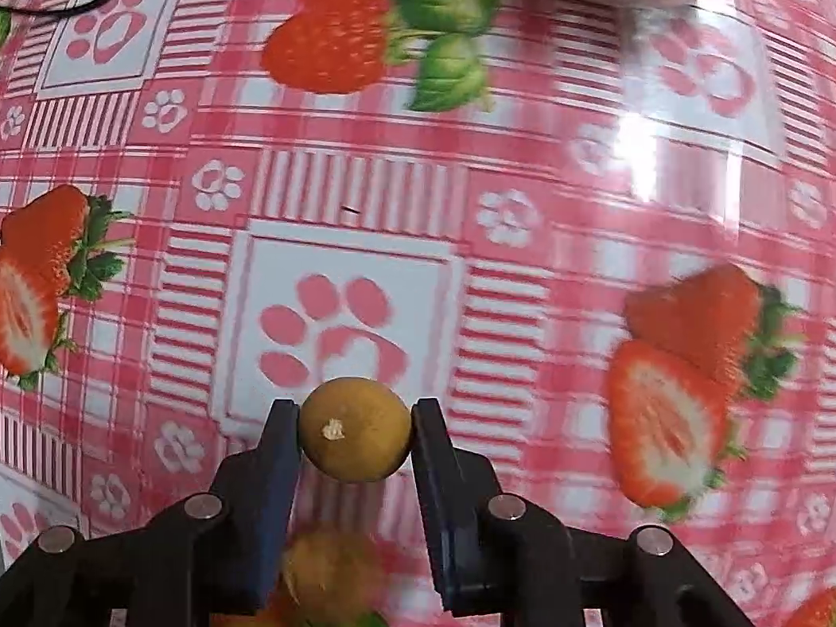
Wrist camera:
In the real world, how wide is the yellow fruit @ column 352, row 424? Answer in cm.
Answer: Maybe 2.6 cm.
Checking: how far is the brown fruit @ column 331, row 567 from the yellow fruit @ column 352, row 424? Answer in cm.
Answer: 8.3 cm or so.
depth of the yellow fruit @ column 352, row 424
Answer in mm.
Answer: 108 mm from the camera.
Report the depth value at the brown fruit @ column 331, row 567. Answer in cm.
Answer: Maybe 15.4 cm.
